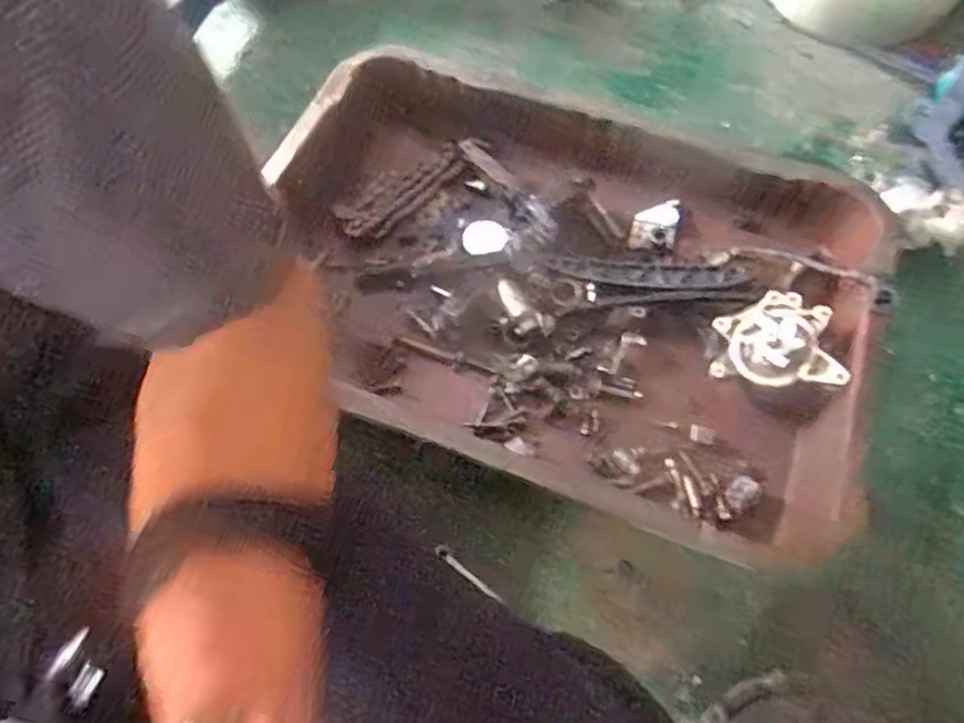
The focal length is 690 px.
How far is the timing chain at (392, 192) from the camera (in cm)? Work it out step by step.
Edge pixels: (343, 233), (461, 150)
Real size ≈ 17.0 cm
Size in the image = √((461 − 343)² + (233 − 150)²) = 144 px
Distance from the camera = focal length × real size / size in the image = 690 × 17.0 / 144 = 81.5 cm
